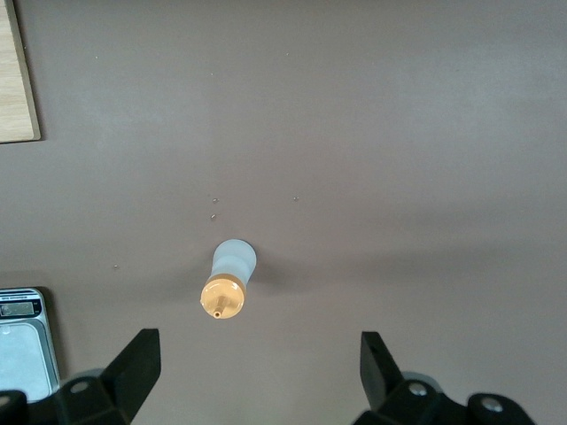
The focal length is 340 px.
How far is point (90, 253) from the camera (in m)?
0.570
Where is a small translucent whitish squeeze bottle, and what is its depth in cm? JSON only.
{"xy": [223, 294], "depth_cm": 41.1}
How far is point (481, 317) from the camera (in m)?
0.599
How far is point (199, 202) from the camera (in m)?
0.556
